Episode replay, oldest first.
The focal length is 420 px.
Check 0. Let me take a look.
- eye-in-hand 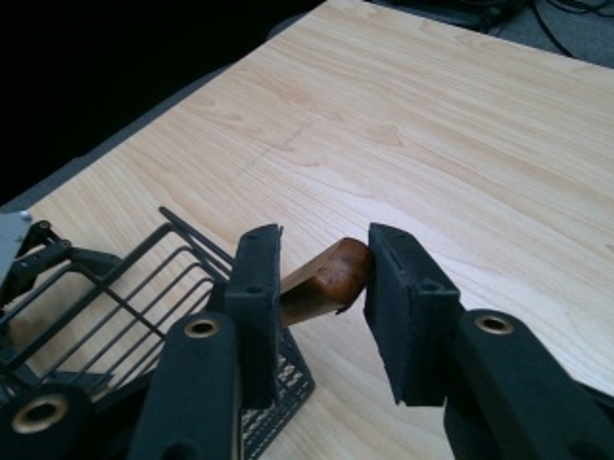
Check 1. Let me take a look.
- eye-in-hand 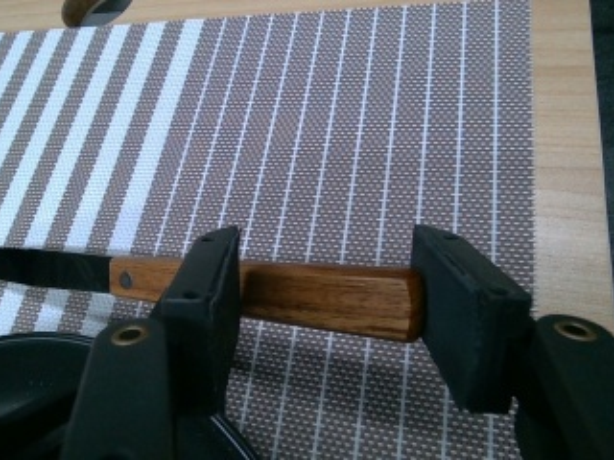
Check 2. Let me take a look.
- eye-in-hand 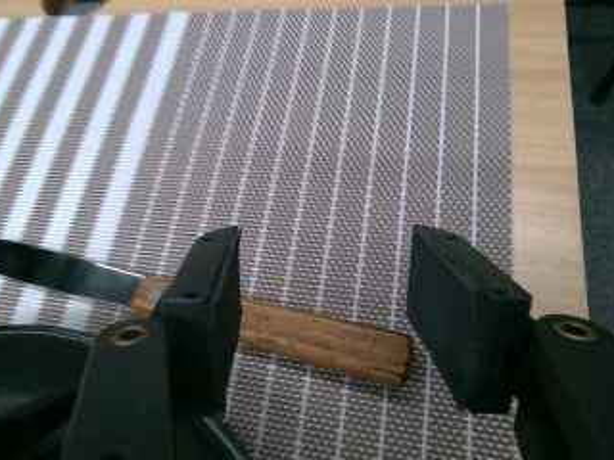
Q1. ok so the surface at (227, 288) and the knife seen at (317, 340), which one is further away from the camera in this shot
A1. the knife seen at (317, 340)

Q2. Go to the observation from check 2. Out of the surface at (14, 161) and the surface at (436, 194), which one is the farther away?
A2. the surface at (14, 161)

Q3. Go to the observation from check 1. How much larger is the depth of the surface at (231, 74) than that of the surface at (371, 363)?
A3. 0.060 m

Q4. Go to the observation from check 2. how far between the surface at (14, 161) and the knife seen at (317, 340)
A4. 0.170 m

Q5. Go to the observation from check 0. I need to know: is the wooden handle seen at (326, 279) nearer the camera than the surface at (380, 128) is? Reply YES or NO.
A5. YES

